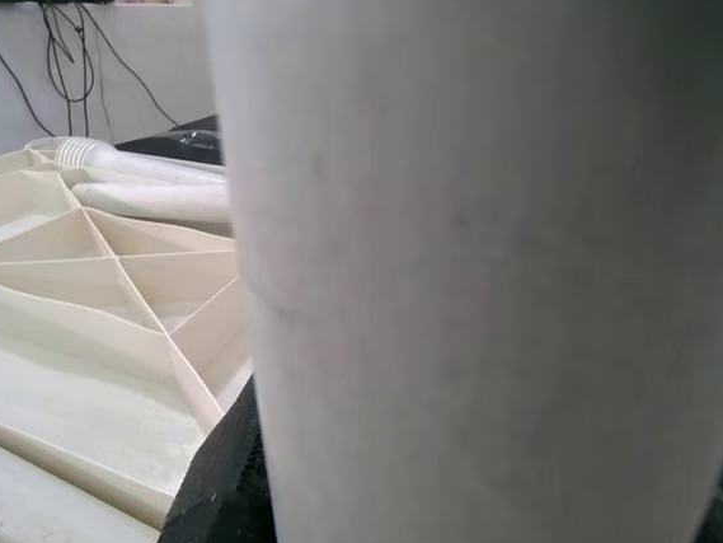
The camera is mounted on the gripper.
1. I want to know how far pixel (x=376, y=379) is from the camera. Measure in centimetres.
5.3 centimetres
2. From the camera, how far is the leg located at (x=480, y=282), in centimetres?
4.7 centimetres
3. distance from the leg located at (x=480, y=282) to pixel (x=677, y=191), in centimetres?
1.9 centimetres
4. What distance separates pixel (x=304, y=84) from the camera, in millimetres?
48 millimetres
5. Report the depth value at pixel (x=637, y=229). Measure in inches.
1.8 inches
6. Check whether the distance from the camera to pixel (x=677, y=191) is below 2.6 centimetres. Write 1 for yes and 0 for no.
0
